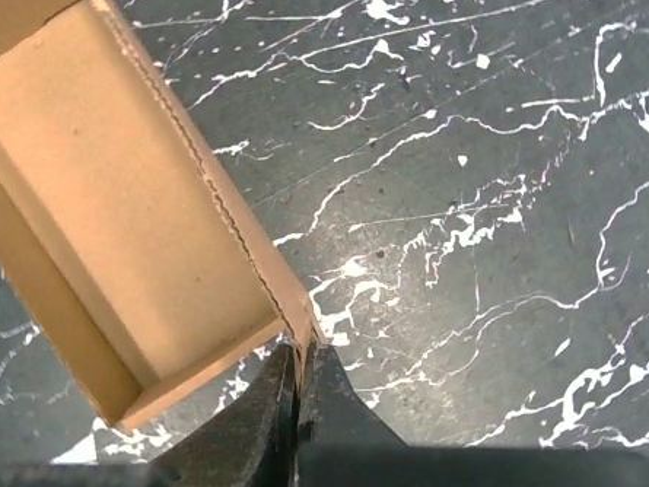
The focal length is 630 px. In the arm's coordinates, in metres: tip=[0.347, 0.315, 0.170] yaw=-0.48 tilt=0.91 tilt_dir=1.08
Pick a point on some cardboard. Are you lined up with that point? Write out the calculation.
Cardboard: at (31, 105)
Spot straight below the gripper: (308, 331)
Offset right in the picture ≈ -0.131 m
Offset up in the picture ≈ 0.106 m
Picture right, in the arm's axes = (cos(yaw), sin(yaw)) = (cos(-0.48), sin(-0.48)) = (0.887, -0.462)
Picture up, in the arm's axes = (-sin(yaw), cos(yaw)) = (0.462, 0.887)
Move = offset right * picture right + offset up * picture up = -0.131 * (0.887, -0.462) + 0.106 * (0.462, 0.887) = (-0.067, 0.155) m
Target = tip + move = (0.347, 0.315) + (-0.067, 0.155) = (0.280, 0.470) m
Length of the move = sqrt((-0.067)^2 + 0.155^2) = 0.169 m
Lined up (within 0.02 m)? 0.169 >= 0.02, so no
